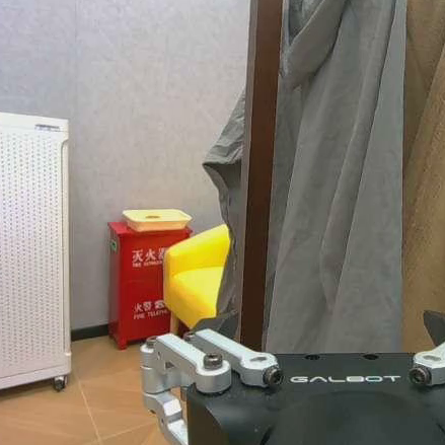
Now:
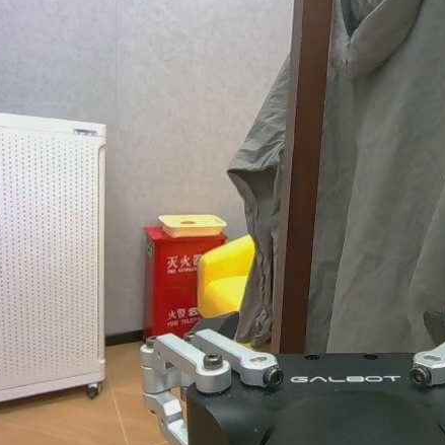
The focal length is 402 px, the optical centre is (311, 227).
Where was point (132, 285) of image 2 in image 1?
[97, 280]
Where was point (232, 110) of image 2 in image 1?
[195, 107]
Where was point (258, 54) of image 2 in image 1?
[221, 52]
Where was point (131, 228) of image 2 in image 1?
[94, 223]
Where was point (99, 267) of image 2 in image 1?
[64, 261]
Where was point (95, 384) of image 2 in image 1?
[62, 377]
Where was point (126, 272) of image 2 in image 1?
[90, 267]
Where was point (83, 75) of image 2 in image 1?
[42, 70]
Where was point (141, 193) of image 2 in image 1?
[104, 188]
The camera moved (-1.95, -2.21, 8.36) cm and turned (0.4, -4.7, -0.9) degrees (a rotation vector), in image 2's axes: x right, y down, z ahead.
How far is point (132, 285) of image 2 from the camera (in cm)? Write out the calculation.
In image 1: (97, 280)
Lens distortion: small
Without the rotation = (97, 280) rotated by (-0.4, 4.7, 0.9) degrees = (137, 278)
Shift in y = 278 − 285 = -7 px, too small to triangulate
Estimated depth ≈ 187.9 cm
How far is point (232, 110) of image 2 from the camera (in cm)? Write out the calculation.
In image 1: (195, 107)
Lens distortion: small
Without the rotation = (195, 107) rotated by (-0.4, 4.7, 0.9) degrees = (232, 111)
Shift in y = 111 − 110 = 1 px, too small to triangulate
Estimated depth ≈ 201.7 cm
